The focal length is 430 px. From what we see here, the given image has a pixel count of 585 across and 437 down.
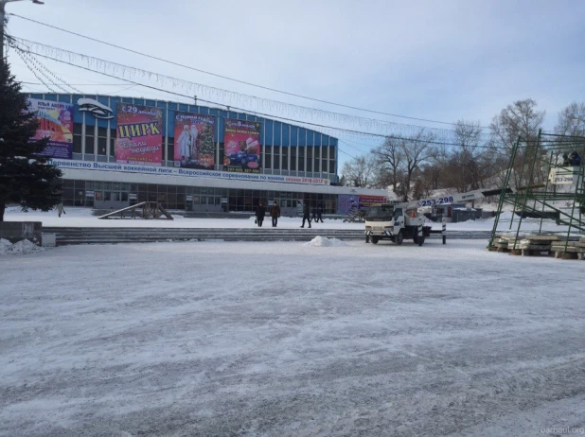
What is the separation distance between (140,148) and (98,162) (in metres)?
4.79

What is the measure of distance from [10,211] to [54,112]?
12.0 meters

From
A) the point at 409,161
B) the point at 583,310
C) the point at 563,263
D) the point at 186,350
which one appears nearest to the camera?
the point at 186,350

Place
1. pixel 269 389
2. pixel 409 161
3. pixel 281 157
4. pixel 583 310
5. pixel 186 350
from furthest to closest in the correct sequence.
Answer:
pixel 409 161 > pixel 281 157 > pixel 583 310 > pixel 186 350 > pixel 269 389

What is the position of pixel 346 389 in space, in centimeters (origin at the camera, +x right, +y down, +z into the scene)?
(51, 159, 404)

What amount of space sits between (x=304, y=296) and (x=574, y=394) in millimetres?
4907

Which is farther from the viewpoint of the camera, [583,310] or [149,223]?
[149,223]

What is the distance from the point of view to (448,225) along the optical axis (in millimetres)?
43125

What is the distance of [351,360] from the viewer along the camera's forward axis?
482cm

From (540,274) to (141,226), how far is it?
1909 centimetres

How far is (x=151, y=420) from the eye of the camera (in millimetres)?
3418

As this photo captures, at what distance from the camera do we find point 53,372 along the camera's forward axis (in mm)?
4340

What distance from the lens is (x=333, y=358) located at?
16.1 ft

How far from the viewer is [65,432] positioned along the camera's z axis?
320 centimetres

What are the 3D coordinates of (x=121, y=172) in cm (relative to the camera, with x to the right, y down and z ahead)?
(-1747, -469, 4444)

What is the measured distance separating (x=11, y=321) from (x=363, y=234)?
21568 mm

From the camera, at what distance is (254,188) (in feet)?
169

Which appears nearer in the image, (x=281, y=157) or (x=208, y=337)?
(x=208, y=337)

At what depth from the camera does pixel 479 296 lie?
343 inches

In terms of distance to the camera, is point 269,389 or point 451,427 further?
point 269,389

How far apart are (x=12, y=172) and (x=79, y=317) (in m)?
11.5

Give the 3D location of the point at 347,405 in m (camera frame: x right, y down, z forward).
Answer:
(0.47, 1.60, 3.71)

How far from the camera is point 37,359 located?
4.67m
